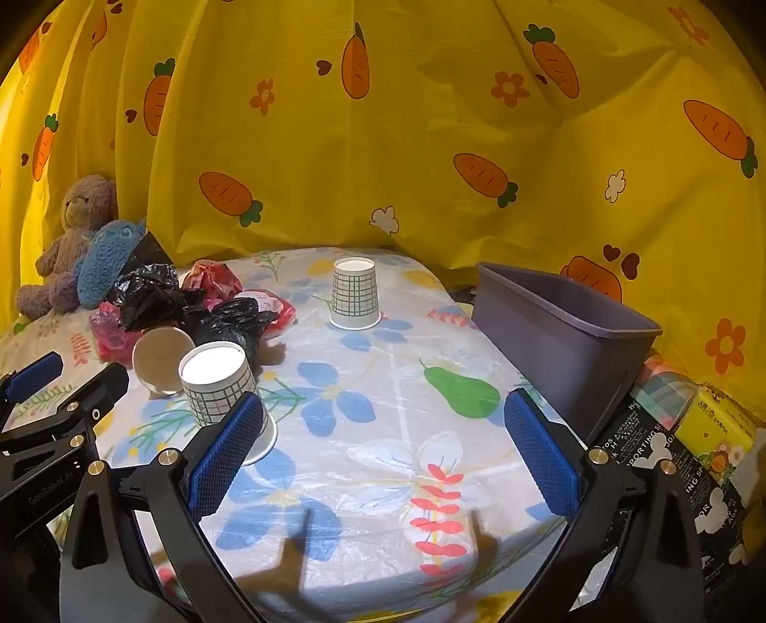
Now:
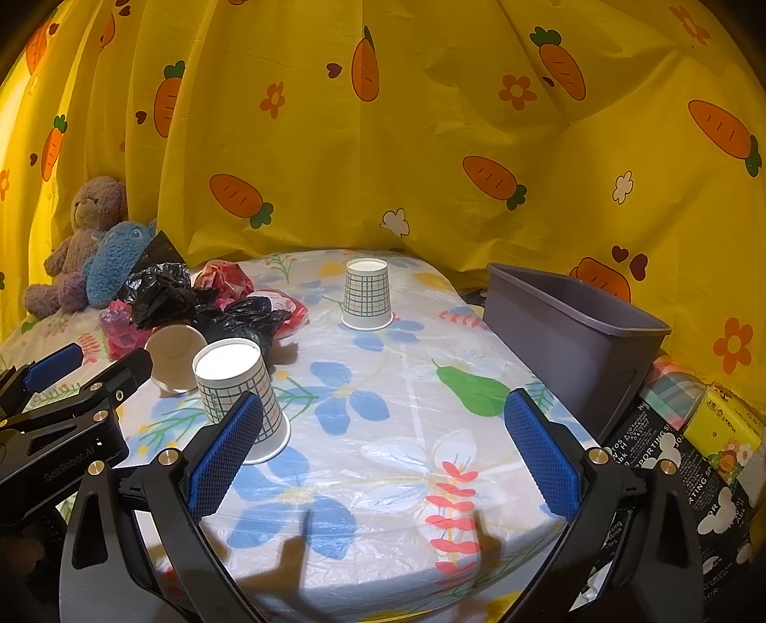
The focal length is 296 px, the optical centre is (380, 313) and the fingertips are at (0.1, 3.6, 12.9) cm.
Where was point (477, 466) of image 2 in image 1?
[463, 468]
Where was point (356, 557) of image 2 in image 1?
[342, 559]
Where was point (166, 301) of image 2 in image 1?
[154, 303]
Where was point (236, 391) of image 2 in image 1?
[221, 395]
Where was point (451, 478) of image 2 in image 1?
[437, 481]
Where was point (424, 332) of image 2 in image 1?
[413, 331]
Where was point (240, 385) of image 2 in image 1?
[225, 389]
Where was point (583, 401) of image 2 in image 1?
[572, 402]
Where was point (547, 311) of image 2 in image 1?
[537, 311]
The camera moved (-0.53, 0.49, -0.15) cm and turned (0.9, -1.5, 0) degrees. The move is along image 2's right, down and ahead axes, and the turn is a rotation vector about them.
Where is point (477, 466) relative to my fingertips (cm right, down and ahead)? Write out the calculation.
Match in image 1: (463, 468)
Lens distortion: too large to triangulate
Depth by eye ≈ 19.3 cm
Right of the camera ≈ 7.3 cm
Down from the camera ≈ 11.5 cm
From the fingertips = (right, down, depth) − fingertips = (7.3, 11.5, 19.3) − (0.1, 3.6, 12.9) = (7.2, 7.9, 6.4) cm
Would the fingertips close on that exact spot? no
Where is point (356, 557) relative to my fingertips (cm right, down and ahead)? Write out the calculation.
Match in image 1: (342, 559)
Lens distortion: too large to triangulate
Depth by eye ≈ 13.0 cm
Right of the camera ≈ -1.4 cm
Down from the camera ≈ 14.3 cm
From the fingertips = (right, down, depth) − fingertips = (-1.4, 14.3, 13.0) − (0.1, 3.6, 12.9) = (-1.5, 10.7, 0.1) cm
Would the fingertips close on that exact spot? no
